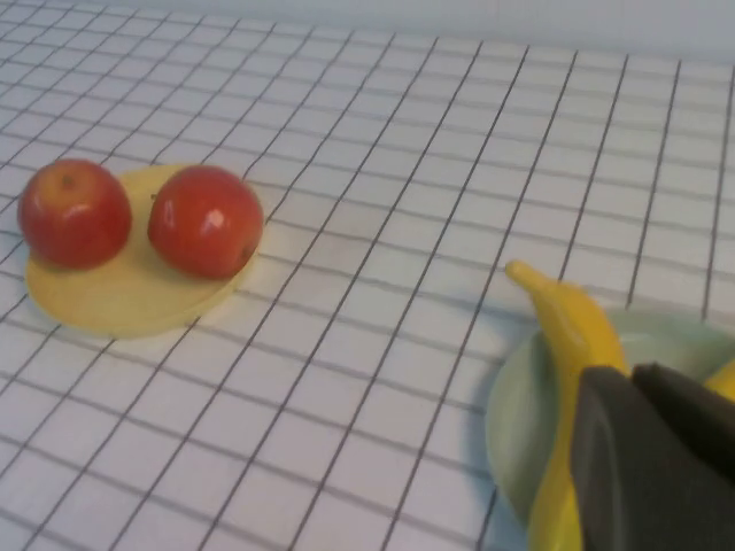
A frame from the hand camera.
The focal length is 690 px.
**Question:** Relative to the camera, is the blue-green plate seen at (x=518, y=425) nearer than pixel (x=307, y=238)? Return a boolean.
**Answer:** true

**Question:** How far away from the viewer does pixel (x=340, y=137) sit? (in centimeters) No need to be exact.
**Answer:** The camera is 61 cm from pixel (x=340, y=137).

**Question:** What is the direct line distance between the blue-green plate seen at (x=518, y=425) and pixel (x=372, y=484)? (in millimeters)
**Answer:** Straight line: 95 mm.

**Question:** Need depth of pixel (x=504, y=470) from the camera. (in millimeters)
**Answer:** Its depth is about 395 mm.

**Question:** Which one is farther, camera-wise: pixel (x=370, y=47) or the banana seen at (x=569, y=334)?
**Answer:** I think pixel (x=370, y=47).

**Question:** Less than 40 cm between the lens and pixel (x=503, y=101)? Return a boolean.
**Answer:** false

